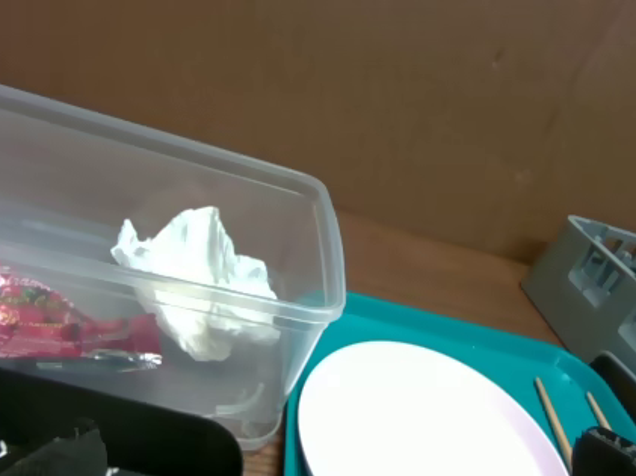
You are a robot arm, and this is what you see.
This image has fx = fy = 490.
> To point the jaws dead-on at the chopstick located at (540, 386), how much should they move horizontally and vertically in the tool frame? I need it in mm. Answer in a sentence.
Shift 177 mm to the right and 210 mm down.
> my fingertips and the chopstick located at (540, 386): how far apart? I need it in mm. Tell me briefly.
Looks like 390 mm.
